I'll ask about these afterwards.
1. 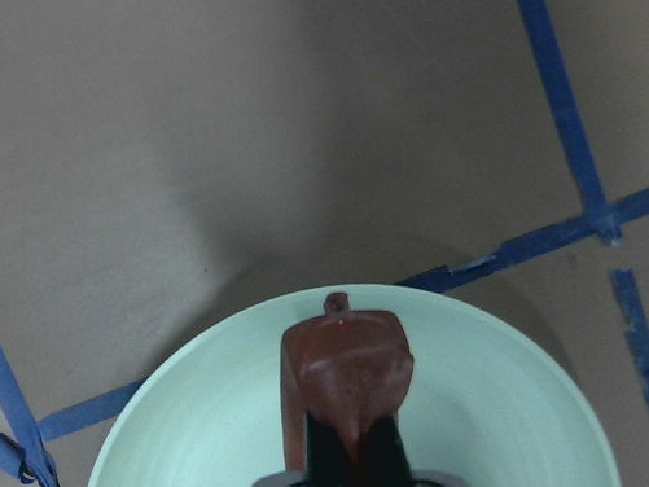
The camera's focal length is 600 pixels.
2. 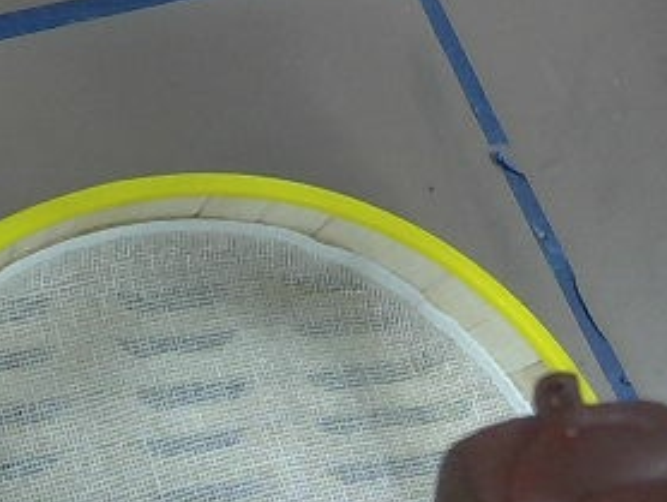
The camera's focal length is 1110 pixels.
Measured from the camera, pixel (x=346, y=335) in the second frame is 31 cm away.
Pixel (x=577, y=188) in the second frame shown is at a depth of 49 cm.
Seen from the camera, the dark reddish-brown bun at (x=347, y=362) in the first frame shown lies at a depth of 14 cm.
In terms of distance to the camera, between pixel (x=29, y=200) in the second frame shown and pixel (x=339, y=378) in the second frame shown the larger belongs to pixel (x=29, y=200) in the second frame shown.
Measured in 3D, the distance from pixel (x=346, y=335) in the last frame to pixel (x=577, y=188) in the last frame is 21 cm.
